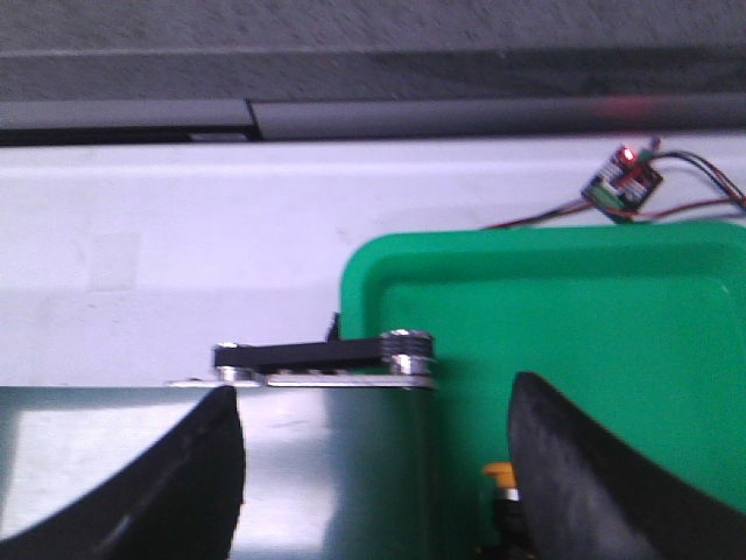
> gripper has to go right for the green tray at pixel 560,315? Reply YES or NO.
YES
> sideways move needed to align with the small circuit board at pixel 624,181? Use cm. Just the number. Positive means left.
-16.8
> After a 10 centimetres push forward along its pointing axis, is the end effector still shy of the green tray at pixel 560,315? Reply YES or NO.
YES
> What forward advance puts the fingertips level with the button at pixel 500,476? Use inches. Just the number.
5.6
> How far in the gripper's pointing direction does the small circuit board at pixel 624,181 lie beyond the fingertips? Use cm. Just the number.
27.8
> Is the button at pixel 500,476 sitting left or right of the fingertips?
right
